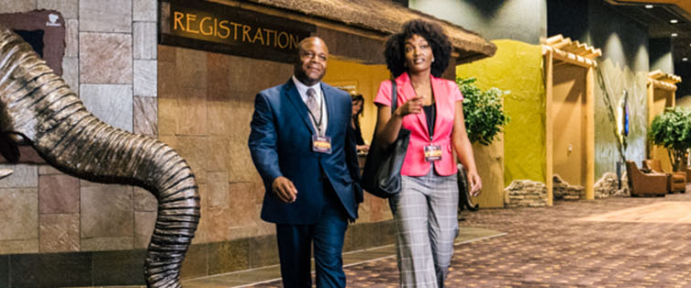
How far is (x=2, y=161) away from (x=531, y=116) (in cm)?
1184

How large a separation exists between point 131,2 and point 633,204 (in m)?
12.9

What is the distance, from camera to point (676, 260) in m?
8.31

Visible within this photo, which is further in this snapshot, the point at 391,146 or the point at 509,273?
the point at 509,273

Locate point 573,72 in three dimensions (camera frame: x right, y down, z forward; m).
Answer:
(4.79, -1.51, 19.60)

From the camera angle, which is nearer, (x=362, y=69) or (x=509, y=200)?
(x=362, y=69)

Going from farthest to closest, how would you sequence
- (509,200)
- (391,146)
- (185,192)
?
(509,200), (391,146), (185,192)

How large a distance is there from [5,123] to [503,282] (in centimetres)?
508

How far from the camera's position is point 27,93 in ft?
7.57

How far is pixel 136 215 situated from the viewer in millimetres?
6945

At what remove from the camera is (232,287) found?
6624mm

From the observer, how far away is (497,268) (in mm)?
7743

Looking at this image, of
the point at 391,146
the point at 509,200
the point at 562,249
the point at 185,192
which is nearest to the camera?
the point at 185,192

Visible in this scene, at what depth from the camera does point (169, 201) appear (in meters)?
2.13

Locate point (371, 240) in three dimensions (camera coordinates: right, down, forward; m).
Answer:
(0.27, 1.01, 9.70)

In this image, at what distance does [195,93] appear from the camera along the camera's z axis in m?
7.30

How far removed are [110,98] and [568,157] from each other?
14743 mm

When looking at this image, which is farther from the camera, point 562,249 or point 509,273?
point 562,249

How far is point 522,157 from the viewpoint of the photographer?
17.1 meters

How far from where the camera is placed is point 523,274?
288 inches

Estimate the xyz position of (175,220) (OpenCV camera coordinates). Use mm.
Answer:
(-380, 172, 2097)

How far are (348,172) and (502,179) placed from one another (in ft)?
40.1

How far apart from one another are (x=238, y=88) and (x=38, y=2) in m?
1.77
